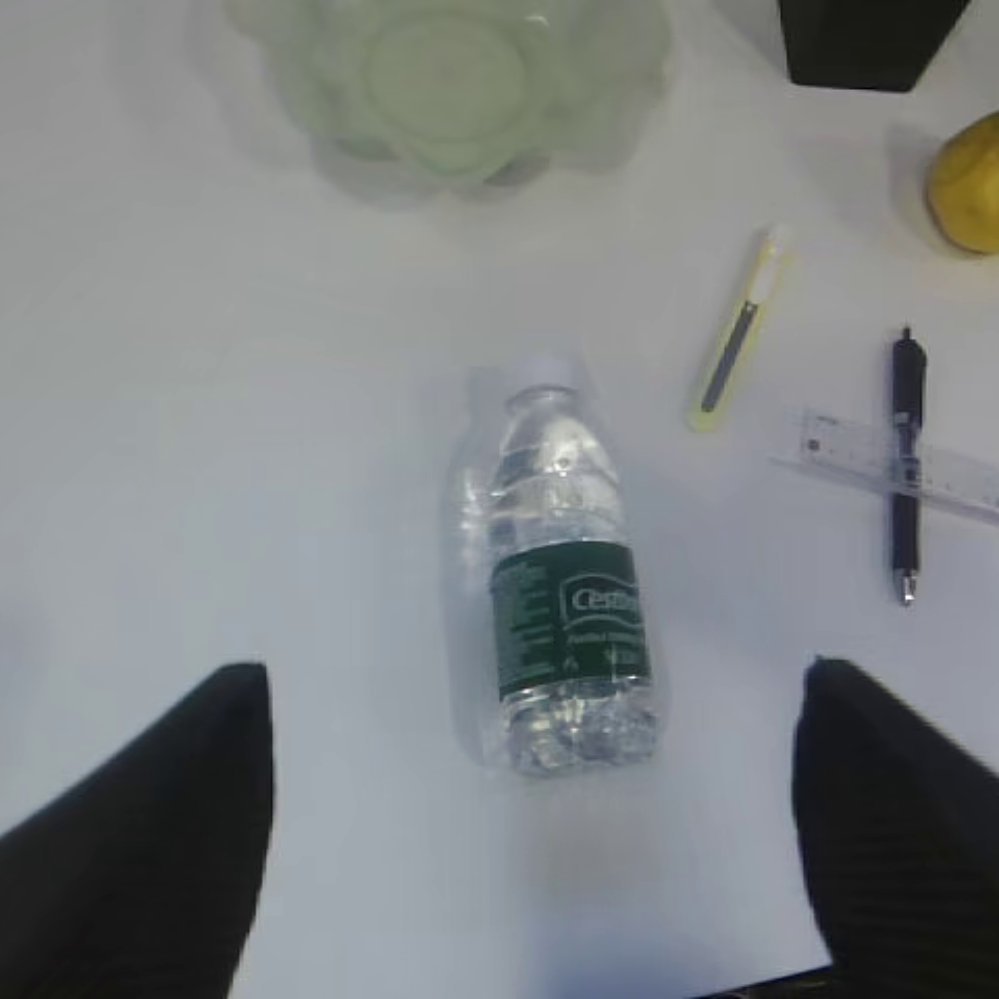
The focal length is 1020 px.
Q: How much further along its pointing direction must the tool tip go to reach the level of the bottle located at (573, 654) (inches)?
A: ~9.3in.
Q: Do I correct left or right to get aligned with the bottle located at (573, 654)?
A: Right.
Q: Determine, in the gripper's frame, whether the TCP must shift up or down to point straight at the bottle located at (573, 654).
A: Down.
